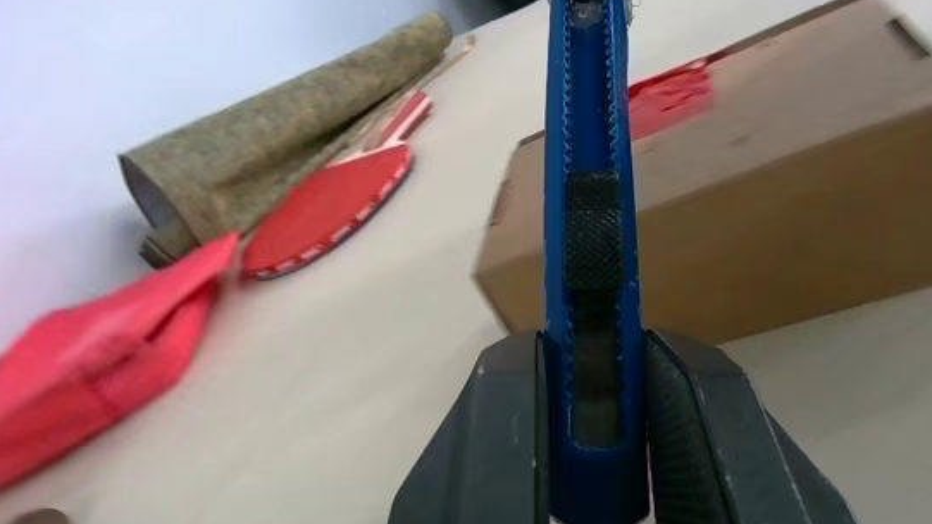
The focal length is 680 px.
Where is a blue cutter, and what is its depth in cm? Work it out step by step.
Pixel: (591, 224)
Edges: (543, 248), (637, 244)
Apparent size = sqrt((637 - 543)**2 + (248 - 244)**2) = 94 px
Physical size ~ 1.4 cm
Distance from the camera = focal length * physical size / apparent size = 680 * 1.4 / 94 = 10.1 cm
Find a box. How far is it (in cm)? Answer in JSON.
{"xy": [755, 195], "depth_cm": 19.0}
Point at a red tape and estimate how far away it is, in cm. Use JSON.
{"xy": [671, 90], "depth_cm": 25.9}
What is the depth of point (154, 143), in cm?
59.6
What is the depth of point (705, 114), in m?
0.229
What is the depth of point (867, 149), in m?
0.176
